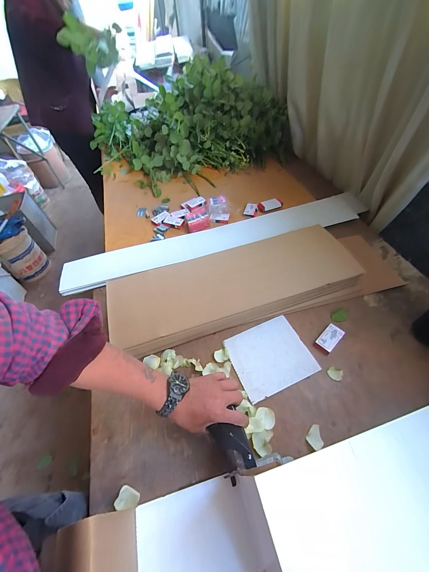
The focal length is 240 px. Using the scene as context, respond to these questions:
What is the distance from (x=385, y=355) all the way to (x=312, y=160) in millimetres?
840

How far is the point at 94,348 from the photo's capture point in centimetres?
33.0

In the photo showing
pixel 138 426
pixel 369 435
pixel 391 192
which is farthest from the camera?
pixel 391 192

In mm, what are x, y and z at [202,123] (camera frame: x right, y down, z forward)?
(-51, -667, 972)

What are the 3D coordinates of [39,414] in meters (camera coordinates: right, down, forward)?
(-0.850, 0.624, 1.154)

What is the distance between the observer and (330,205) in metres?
0.841

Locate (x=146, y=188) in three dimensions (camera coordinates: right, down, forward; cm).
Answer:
(-28.8, -41.1, 99.9)

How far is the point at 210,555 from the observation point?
0.351 m

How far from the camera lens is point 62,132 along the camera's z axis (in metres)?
1.210

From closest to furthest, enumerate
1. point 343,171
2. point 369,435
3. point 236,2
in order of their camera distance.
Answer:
point 369,435, point 343,171, point 236,2

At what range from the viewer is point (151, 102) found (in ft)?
3.982

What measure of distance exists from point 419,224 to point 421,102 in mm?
296

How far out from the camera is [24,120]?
6.499ft

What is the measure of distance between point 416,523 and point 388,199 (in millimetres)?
752

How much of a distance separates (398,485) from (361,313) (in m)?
0.396

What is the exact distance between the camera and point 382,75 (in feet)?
2.187

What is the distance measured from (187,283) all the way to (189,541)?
479 mm

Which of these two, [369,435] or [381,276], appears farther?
[381,276]

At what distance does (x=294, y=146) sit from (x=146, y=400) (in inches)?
45.60

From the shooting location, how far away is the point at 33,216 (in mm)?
1649

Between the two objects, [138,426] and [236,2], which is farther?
[236,2]

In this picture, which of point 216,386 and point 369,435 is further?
point 216,386

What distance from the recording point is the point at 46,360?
0.306m
